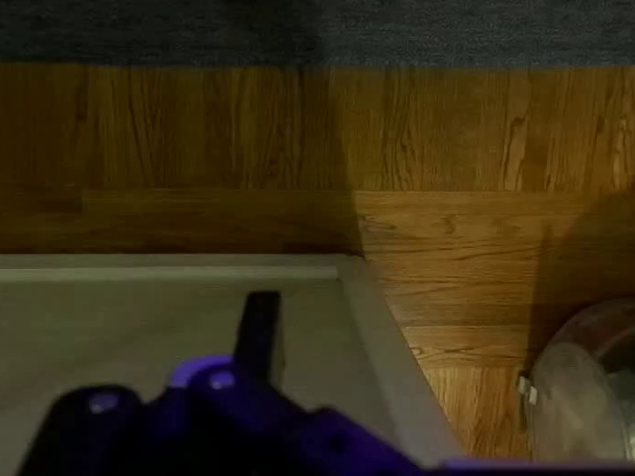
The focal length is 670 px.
the bin at x=572, y=403 distance from the point at x=230, y=31 ... 1.04 meters.
Euclidean the point at x=258, y=22–the point at x=301, y=377 ... 0.77 meters.
depth of the point at x=230, y=31 ... 1.35 meters.
farther from viewpoint the bin at x=572, y=403 vs the point at x=29, y=399 ... The bin at x=572, y=403.
the point at x=440, y=37 distance from lens ... 1.39 meters.
the point at x=301, y=377 z distance from camera ... 0.90 meters.
